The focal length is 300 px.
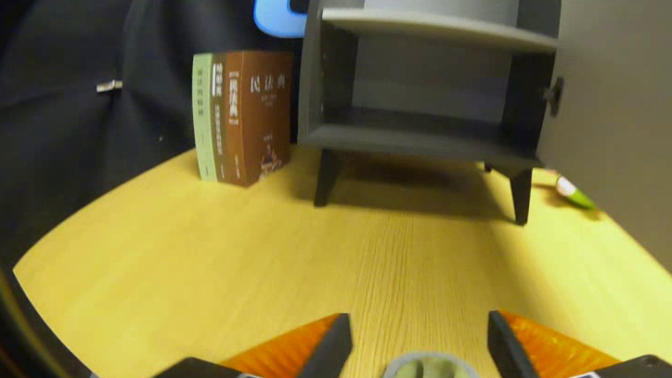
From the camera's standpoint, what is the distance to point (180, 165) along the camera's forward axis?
65.8 cm

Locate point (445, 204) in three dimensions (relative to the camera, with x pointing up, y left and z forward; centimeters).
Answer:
(-3.2, -18.3, 47.7)

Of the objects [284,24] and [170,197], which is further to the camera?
[284,24]

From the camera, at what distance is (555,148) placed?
0.954ft

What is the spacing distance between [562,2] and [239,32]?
856mm

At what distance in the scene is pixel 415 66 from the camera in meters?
0.569

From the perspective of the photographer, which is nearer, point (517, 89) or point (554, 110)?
point (554, 110)

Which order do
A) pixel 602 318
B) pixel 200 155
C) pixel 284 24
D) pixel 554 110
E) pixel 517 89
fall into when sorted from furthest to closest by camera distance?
pixel 284 24, pixel 200 155, pixel 517 89, pixel 554 110, pixel 602 318

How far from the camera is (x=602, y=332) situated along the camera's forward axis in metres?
0.189

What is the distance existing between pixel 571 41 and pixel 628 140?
0.192 m

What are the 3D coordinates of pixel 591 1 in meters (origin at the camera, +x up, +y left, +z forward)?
(0.253, -0.271, 0.176)

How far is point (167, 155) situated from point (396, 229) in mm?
946

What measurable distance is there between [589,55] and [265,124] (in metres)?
0.545

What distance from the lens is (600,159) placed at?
0.197 m

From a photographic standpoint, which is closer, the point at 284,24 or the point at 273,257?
the point at 273,257

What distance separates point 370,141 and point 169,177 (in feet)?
1.561

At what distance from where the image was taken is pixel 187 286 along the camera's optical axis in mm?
309

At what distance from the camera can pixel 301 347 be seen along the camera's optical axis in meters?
0.118

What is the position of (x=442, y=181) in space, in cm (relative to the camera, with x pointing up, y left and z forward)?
(1.6, -21.3, 56.8)

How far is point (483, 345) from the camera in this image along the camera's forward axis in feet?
0.729

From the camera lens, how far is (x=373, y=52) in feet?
1.916

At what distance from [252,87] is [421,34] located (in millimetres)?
313

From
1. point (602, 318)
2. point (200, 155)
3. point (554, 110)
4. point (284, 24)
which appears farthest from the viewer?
point (284, 24)
